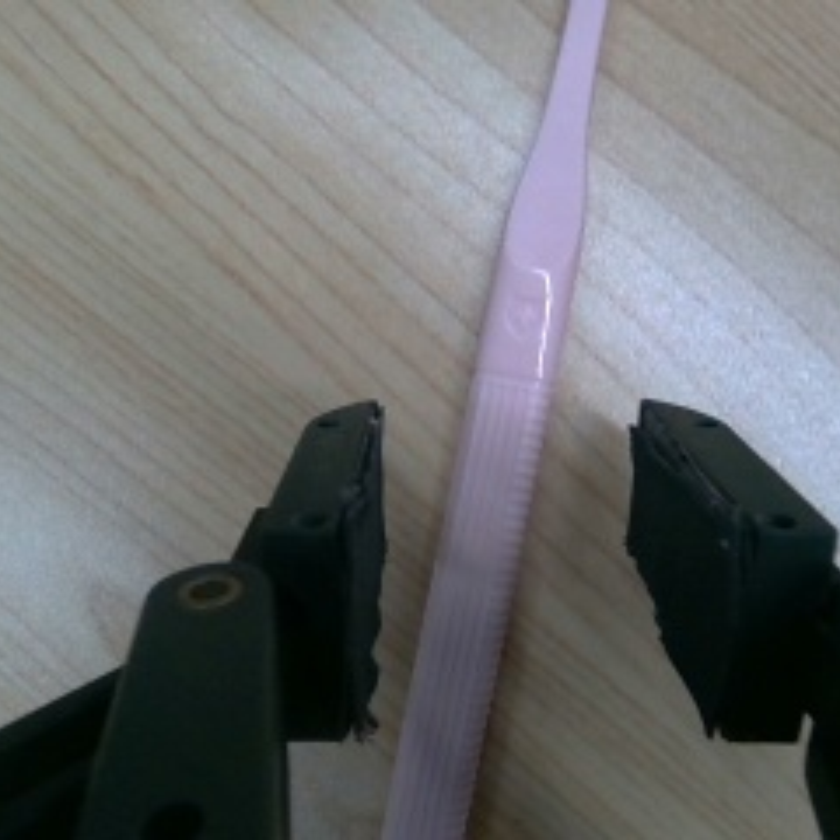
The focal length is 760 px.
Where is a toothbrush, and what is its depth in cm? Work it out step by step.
Pixel: (474, 586)
Edges: (465, 413), (544, 429)
Size in pixels = √((544 − 465)² + (429 − 413)²) = 81 px
Real size ≈ 1.3 cm
Distance from the camera = focal length × real size ÷ size in pixels = 760 × 1.3 ÷ 81 = 12.2 cm
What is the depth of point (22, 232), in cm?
13.1
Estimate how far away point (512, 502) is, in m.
0.123
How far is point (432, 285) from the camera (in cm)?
12.4
